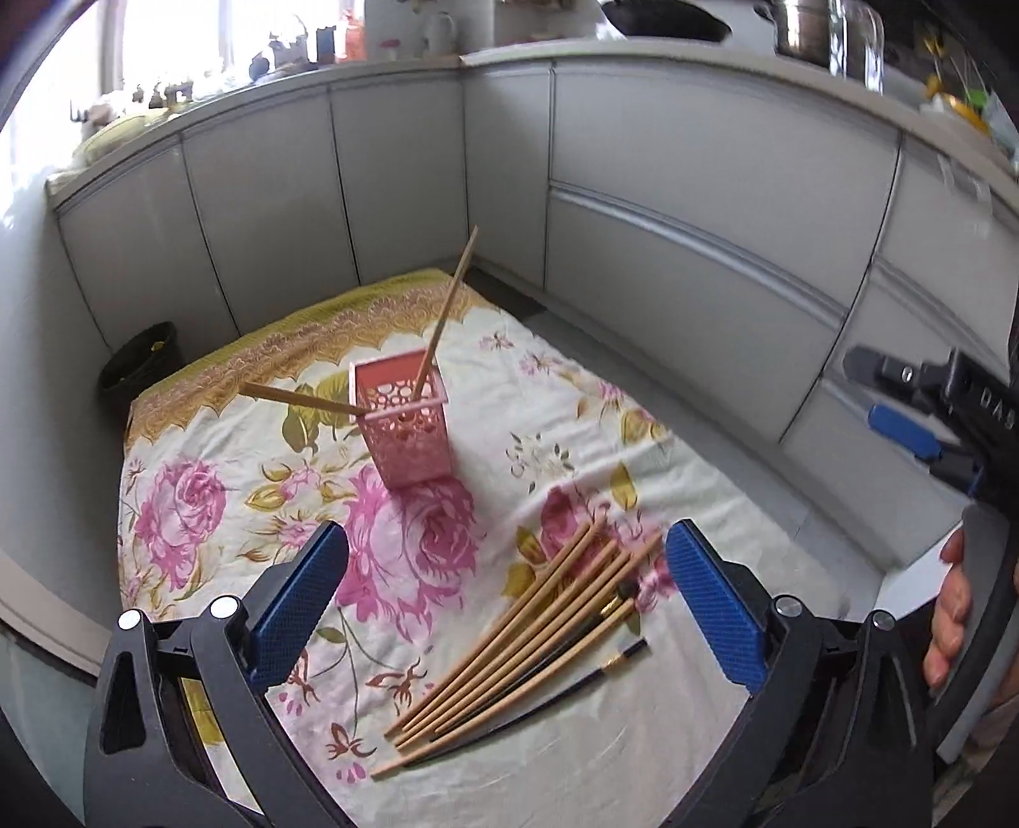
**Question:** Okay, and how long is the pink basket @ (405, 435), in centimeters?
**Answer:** Best guess, 11.7 centimeters.

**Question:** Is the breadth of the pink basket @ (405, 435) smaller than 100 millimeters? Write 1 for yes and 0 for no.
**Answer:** 1

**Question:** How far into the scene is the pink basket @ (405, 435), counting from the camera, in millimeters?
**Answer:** Roughly 312 millimeters from the viewpoint.

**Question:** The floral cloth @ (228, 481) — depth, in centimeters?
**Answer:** Depth: 34.5 centimeters.

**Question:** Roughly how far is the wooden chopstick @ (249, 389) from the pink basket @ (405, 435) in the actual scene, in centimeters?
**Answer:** Roughly 14.4 centimeters in a straight line.

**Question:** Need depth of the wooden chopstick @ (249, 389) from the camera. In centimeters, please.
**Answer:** Close to 18.6 centimeters.

